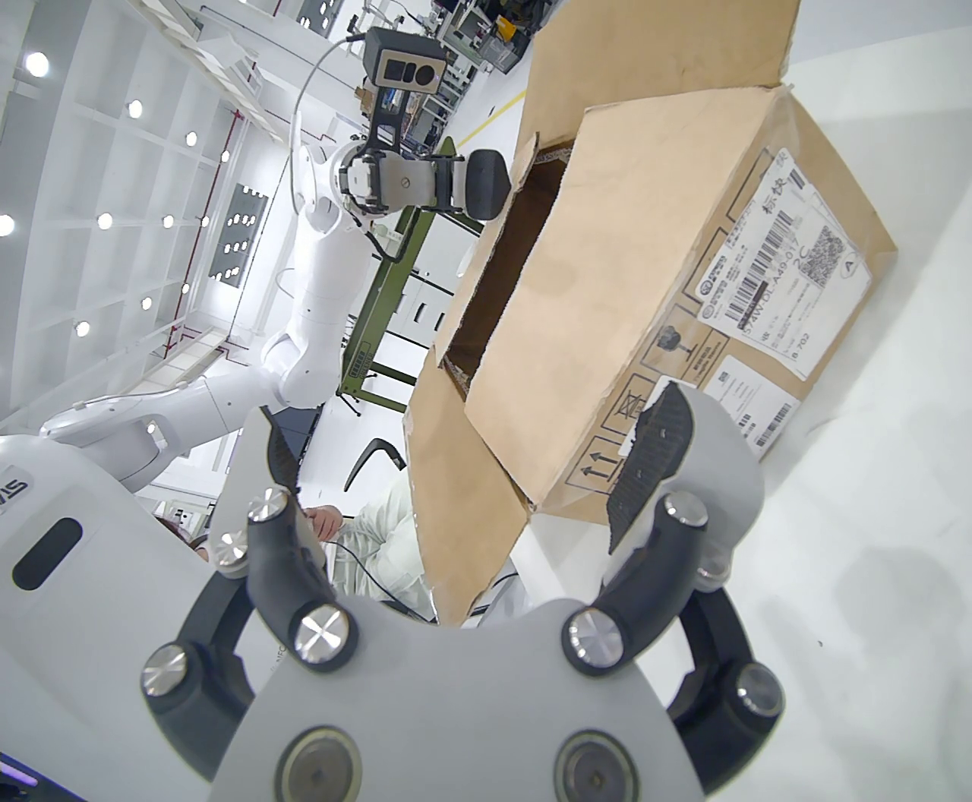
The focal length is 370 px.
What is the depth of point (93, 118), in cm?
355.1
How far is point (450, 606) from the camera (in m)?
0.248
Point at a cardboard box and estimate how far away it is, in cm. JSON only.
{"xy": [700, 238], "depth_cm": 15.7}
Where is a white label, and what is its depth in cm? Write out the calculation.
Location: (784, 282)
Opposite edges: (748, 343), (829, 209)
Size in the image = sqrt((829 - 748)**2 + (343 - 209)**2) = 157 px
True size ~ 7.8 cm
Distance from the camera = focal length * true size / size in the image = 370 * 7.8 / 157 = 18.4 cm
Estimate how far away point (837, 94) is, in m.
0.248
